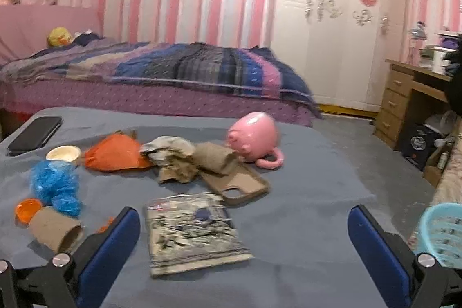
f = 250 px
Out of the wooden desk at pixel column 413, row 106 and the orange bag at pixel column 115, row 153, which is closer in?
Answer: the orange bag
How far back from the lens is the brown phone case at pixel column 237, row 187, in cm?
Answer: ~34.9 centimetres
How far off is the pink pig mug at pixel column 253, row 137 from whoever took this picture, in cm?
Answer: ~40.4 centimetres
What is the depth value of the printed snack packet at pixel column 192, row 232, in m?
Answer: ~0.240 metres
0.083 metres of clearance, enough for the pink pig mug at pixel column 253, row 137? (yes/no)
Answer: no
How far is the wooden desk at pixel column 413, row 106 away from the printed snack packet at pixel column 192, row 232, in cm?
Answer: ~209.5 centimetres
